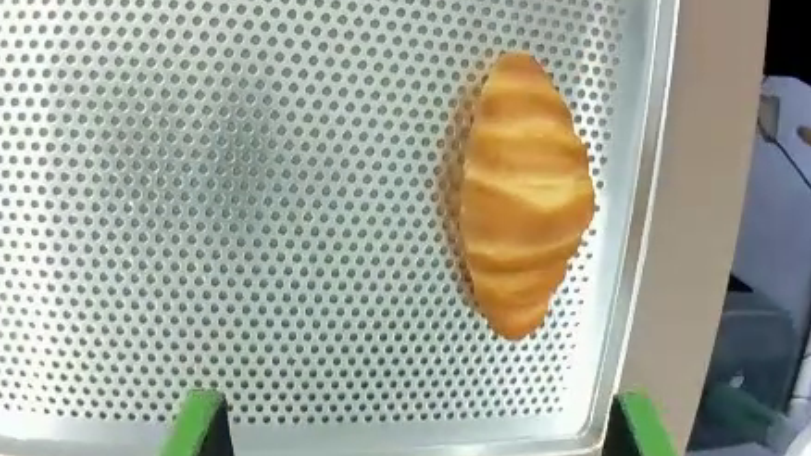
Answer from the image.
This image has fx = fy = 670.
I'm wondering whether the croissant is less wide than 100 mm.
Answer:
Yes
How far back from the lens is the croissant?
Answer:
307 mm
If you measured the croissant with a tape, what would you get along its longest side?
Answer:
142 mm
